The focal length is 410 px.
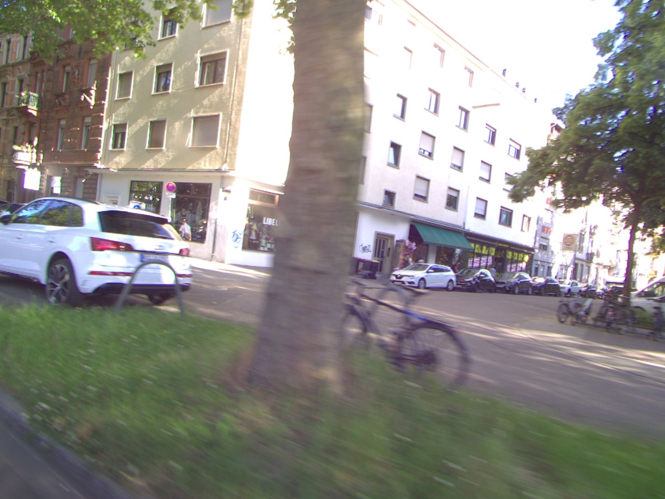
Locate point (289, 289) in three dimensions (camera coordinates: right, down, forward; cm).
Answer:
(-31, 28, 299)

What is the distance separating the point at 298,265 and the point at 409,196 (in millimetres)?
24534

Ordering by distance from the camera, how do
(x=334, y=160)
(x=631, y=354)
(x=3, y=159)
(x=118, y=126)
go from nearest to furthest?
(x=334, y=160) → (x=631, y=354) → (x=118, y=126) → (x=3, y=159)

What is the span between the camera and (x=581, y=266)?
4826 centimetres

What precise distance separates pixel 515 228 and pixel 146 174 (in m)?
30.0

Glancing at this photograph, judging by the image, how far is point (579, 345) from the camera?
370 inches

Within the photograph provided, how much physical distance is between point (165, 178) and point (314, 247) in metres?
21.1

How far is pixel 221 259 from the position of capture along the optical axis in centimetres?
1917

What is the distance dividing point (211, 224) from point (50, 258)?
13.5 metres

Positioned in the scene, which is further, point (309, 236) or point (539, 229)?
point (539, 229)

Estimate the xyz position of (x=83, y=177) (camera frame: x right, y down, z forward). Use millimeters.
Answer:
(-15579, -4297, 26804)

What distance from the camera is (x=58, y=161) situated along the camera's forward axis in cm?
2887

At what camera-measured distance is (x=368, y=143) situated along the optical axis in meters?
3.17

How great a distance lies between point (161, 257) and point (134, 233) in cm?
52

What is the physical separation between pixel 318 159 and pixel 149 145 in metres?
23.1

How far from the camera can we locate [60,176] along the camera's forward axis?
28500 mm

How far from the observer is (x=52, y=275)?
633cm

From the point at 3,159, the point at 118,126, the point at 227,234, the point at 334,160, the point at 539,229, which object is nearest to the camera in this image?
the point at 334,160

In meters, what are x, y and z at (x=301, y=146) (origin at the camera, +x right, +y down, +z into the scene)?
(-0.21, -0.71, 2.99)

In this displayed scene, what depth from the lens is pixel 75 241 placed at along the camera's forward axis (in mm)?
6138

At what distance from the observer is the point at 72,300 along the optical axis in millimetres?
6051

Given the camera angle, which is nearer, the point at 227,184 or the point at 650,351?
the point at 650,351
